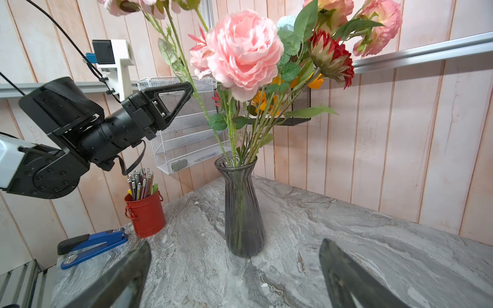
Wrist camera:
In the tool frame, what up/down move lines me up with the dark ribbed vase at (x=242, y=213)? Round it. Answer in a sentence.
The up/down move of the end effector in its own frame that lines it up with the dark ribbed vase at (x=242, y=213) is 20 cm down.
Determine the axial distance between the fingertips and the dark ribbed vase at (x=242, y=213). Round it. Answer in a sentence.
The approach-axis offset between the TCP and the dark ribbed vase at (x=242, y=213) is 22 cm.
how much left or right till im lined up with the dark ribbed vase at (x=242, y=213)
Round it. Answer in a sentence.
Compared with the fingertips, the dark ribbed vase at (x=242, y=213) sits off to the side by 1 cm to the right.
